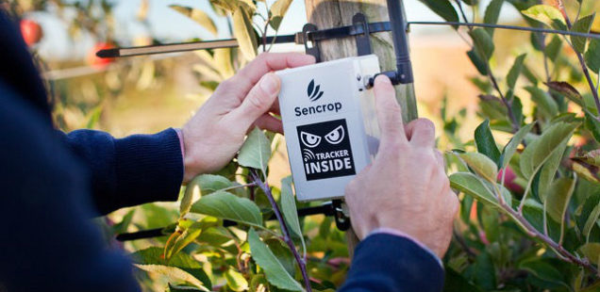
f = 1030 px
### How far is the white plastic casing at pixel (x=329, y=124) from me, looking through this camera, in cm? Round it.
117

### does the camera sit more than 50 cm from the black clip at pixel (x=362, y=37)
yes

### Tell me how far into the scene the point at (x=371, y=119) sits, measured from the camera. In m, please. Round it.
1.17

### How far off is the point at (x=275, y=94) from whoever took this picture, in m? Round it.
1.23

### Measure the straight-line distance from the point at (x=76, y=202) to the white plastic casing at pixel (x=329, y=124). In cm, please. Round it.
36

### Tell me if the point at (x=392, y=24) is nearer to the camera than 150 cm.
yes

